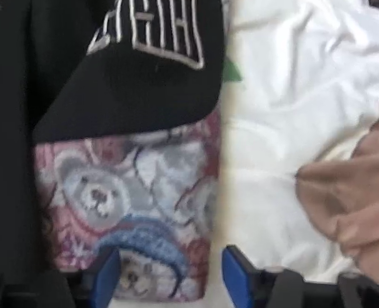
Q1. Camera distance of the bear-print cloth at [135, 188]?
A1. 17.2 cm, roughly.

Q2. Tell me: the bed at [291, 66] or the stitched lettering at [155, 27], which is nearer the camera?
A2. The stitched lettering sits closer.

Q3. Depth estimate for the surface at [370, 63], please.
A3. I'd estimate 29.0 cm.

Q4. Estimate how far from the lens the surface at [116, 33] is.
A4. Roughly 20.3 cm.

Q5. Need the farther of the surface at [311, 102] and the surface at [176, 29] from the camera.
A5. I'd go with the surface at [311, 102].

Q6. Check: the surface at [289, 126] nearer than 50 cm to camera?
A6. yes

